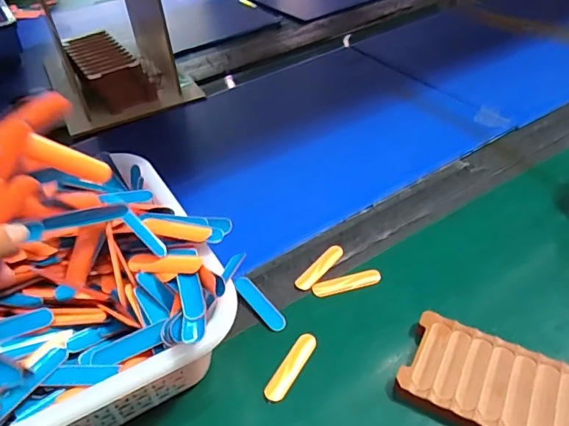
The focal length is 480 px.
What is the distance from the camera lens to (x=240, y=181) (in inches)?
25.00

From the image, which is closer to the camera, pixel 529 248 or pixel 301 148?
pixel 529 248

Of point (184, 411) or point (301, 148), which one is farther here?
point (301, 148)

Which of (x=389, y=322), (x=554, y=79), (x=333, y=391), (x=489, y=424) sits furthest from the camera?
(x=554, y=79)

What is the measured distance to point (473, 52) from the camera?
703 millimetres

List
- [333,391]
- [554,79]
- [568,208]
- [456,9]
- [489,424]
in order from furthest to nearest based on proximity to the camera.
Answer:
[456,9] > [554,79] > [568,208] > [333,391] > [489,424]

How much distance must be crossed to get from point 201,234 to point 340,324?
0.468ft

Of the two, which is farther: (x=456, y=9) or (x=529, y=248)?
(x=456, y=9)

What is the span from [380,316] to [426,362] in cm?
6.4

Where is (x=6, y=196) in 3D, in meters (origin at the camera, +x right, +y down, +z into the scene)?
(-0.168, -0.010, 0.288)

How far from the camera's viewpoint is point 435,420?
33.9 centimetres

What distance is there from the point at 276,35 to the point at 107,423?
732 millimetres

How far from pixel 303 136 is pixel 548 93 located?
1.061 ft

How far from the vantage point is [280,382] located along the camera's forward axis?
36.2cm

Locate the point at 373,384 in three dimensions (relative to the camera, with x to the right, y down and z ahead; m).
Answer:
(0.068, 0.131, 0.363)

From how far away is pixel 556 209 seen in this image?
0.480m

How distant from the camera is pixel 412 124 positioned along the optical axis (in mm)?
642

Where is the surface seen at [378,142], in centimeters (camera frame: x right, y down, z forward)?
(12.5, -9.3, 63.0)

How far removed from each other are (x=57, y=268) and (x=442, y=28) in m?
0.662

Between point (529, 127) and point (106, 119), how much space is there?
565 millimetres

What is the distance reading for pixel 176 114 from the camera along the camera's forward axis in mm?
690

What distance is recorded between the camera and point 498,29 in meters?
0.716

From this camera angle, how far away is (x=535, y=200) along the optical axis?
0.486 metres
